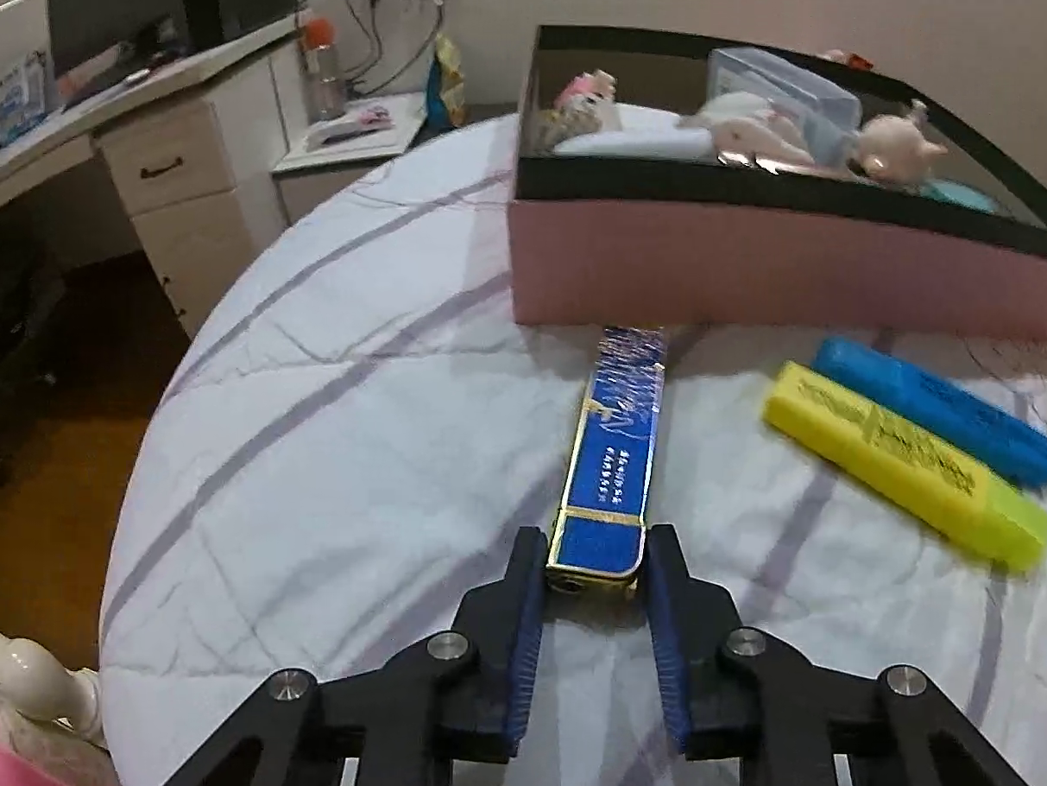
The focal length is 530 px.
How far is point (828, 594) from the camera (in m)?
0.115
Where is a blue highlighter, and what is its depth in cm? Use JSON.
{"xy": [936, 409], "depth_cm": 14.2}
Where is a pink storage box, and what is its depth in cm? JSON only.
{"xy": [776, 267], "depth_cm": 16.3}
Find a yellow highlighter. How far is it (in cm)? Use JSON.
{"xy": [905, 465], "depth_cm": 12.8}
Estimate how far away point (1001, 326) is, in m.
0.185
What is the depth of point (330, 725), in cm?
6.2
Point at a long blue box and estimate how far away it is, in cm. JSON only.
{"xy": [614, 465], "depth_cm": 12.8}
